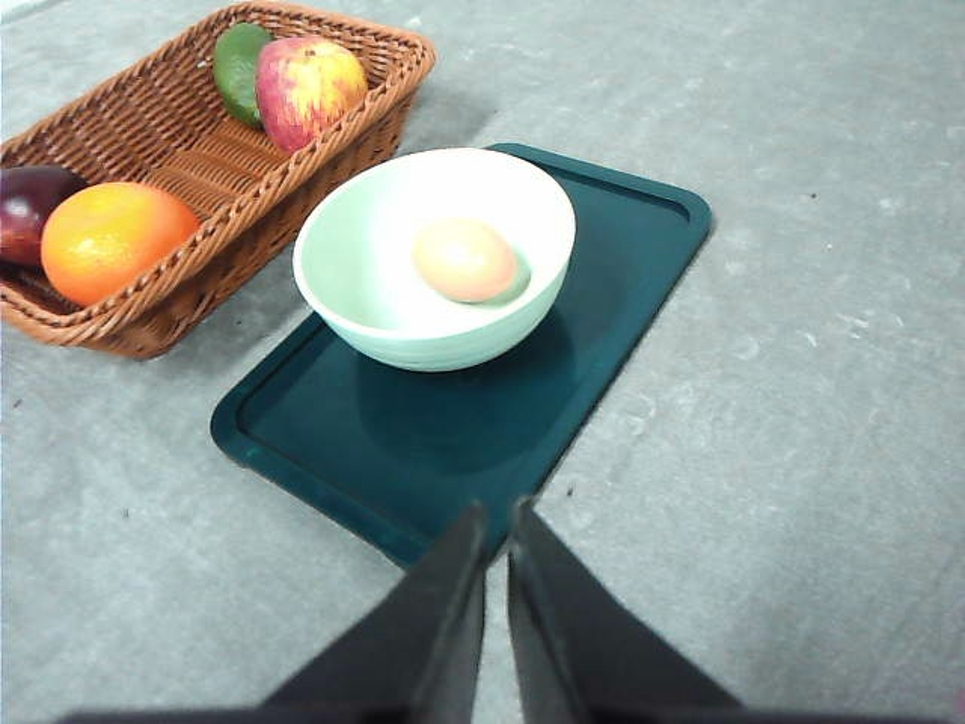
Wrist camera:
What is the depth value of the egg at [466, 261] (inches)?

It's roughly 13 inches from the lens.

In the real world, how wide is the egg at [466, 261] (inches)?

2 inches

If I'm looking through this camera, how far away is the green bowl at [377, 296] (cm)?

The depth is 36 centimetres.

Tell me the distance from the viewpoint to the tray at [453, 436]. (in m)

Around 0.32 metres.

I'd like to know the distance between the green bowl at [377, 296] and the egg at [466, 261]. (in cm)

About 5 centimetres.

